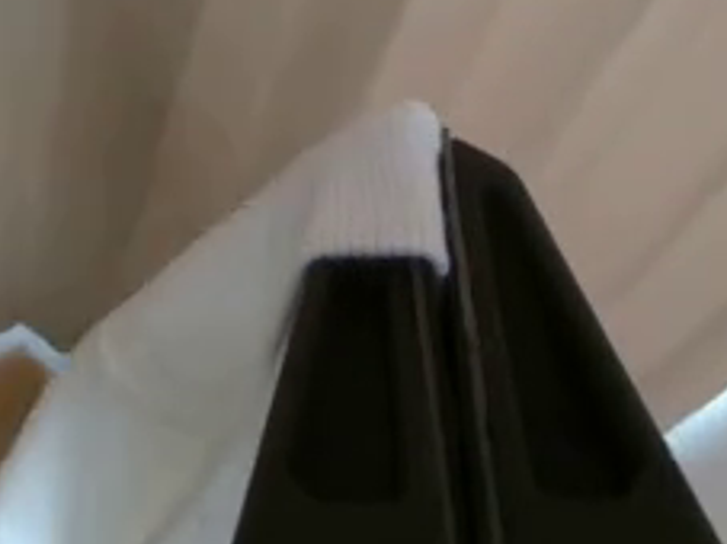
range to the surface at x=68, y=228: 123.4 centimeters.
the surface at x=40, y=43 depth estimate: 99.2 centimeters.
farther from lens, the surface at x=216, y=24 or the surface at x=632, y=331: The surface at x=632, y=331.
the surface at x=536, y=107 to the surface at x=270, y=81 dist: 25.9 centimeters.
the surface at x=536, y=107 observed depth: 101.2 centimeters.
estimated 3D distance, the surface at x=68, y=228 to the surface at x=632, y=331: 72.1 centimeters.
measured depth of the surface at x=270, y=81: 99.8 centimeters.
